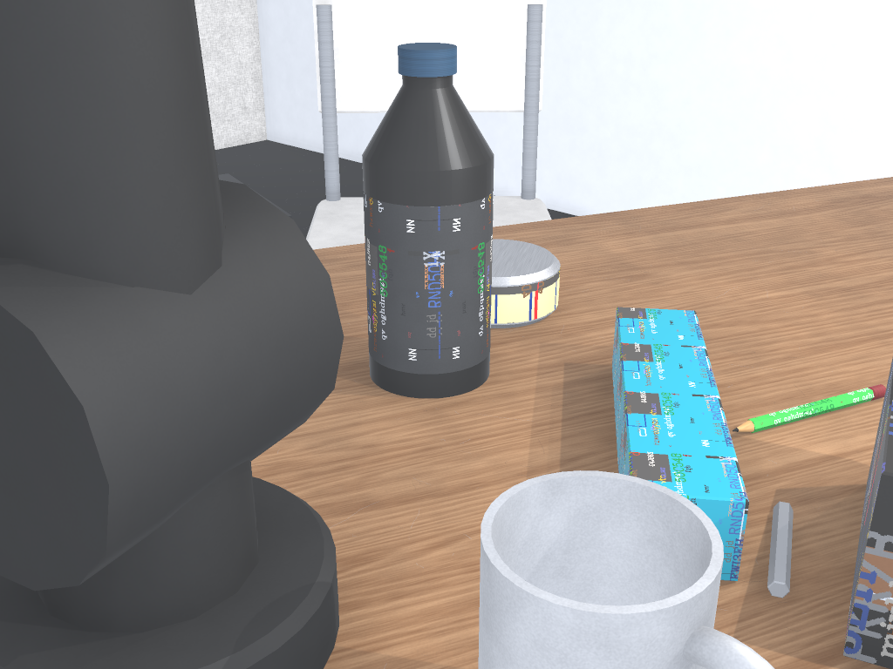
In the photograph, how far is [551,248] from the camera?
76.8cm

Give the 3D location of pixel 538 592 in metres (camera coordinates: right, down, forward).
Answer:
(0.023, 0.065, 0.245)

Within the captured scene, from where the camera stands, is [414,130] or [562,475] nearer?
[562,475]

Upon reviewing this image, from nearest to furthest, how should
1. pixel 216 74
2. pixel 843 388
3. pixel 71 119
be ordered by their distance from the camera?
1. pixel 71 119
2. pixel 843 388
3. pixel 216 74

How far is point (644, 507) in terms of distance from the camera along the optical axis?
0.294 m

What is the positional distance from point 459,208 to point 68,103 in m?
0.267

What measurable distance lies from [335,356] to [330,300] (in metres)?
0.021

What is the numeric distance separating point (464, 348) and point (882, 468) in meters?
0.248

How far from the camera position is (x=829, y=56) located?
2.618 meters

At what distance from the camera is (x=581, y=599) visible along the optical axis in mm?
315

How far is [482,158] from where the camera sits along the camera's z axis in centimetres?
49.6

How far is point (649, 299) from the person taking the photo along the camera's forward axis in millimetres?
668

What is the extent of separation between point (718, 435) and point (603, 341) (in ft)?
0.629

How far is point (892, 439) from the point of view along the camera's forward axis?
1.105ft

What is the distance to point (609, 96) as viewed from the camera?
3134mm

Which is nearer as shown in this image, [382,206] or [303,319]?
[303,319]

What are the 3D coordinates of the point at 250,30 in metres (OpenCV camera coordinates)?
(-0.859, -1.337, 4.246)
